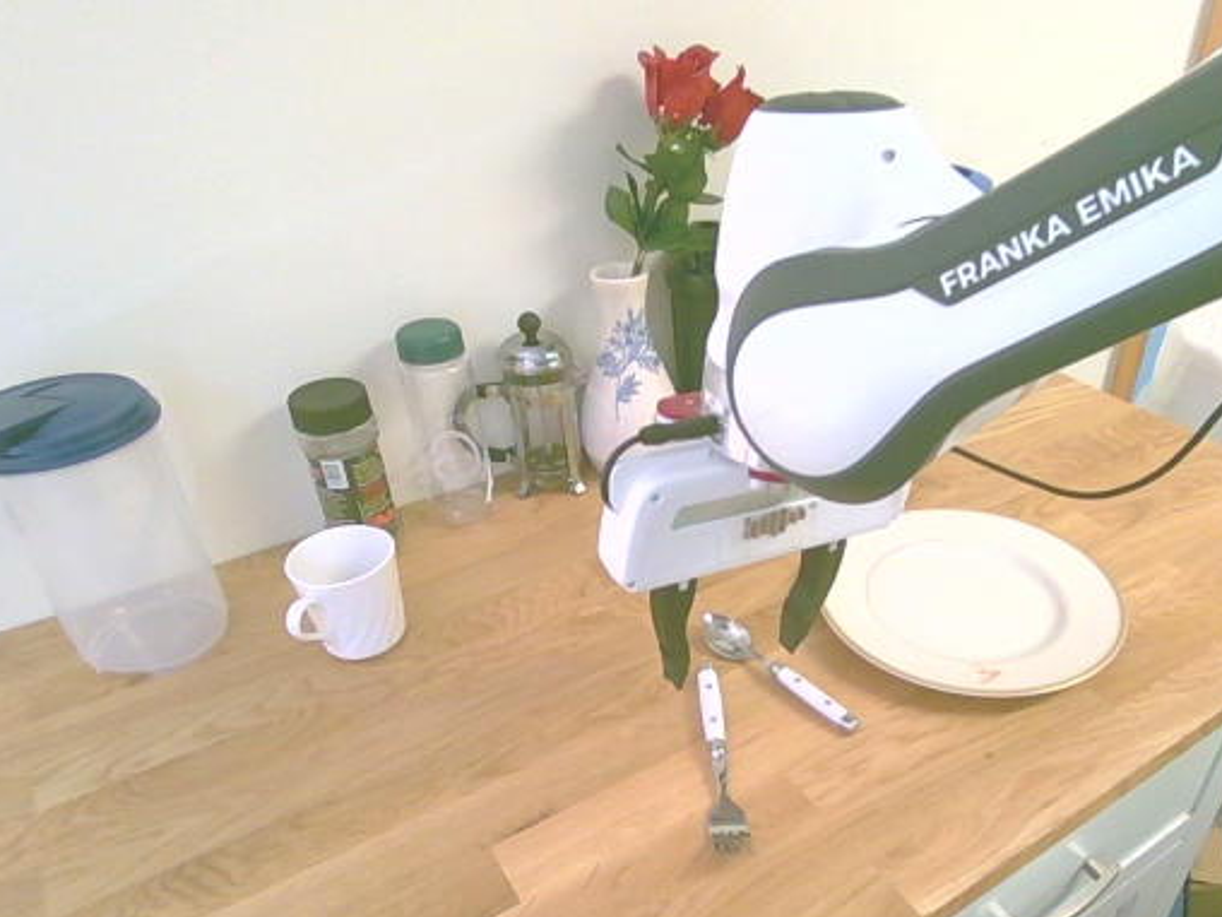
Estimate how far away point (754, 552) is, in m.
0.559
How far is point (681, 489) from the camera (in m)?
0.502
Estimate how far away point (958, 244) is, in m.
0.308
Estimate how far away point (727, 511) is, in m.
0.532
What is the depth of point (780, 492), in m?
0.544
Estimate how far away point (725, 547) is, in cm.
54.5
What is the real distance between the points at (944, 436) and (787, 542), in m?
0.231
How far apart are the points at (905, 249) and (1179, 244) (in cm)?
8.5
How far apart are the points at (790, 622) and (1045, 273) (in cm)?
37.2
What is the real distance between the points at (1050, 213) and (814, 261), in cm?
8.7
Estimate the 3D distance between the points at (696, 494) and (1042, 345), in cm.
23.6
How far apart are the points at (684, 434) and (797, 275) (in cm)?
16.0
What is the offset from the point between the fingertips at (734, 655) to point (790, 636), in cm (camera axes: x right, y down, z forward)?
3.8, -1.2, 1.0
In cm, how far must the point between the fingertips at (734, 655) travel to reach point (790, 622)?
4.4
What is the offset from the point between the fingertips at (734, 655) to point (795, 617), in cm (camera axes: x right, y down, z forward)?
4.0, -2.6, -0.1
